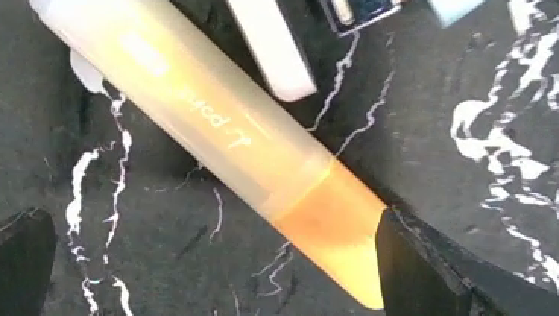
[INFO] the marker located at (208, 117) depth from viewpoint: 15.4 centimeters
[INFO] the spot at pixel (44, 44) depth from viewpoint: 15.9 centimeters
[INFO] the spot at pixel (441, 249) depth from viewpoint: 11.2 centimeters
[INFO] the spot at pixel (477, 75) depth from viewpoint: 16.7 centimeters
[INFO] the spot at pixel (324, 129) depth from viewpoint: 17.2 centimeters
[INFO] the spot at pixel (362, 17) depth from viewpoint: 13.9 centimeters
